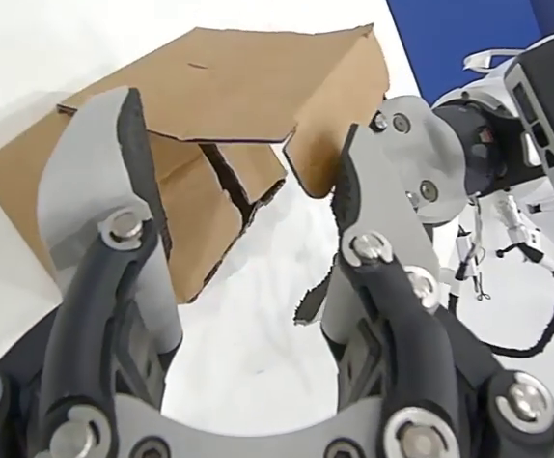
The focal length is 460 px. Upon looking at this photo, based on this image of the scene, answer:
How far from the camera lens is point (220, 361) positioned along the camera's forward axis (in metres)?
0.293

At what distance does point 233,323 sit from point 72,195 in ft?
0.729

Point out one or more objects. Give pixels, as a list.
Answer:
- carton (224,82)

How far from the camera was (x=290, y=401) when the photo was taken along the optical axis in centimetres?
34.3

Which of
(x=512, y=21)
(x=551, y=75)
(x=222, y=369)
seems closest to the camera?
(x=551, y=75)

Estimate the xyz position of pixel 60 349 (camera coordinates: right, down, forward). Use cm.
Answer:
(-3.3, 1.8, 7.2)

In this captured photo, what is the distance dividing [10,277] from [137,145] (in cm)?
13.0

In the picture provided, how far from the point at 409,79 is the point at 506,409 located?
0.611 m

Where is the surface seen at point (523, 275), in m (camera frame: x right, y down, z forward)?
(1.941, 0.358, 3.849)

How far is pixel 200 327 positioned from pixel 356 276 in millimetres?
211

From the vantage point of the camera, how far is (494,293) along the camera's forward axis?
3.218 m

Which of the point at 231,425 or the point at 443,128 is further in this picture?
the point at 231,425

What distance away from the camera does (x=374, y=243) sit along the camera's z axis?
93 millimetres

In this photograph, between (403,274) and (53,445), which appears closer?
(53,445)

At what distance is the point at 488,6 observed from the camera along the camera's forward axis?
89.3cm

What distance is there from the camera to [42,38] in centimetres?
21.1

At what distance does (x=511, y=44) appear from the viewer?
914mm

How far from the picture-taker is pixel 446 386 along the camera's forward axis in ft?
0.238
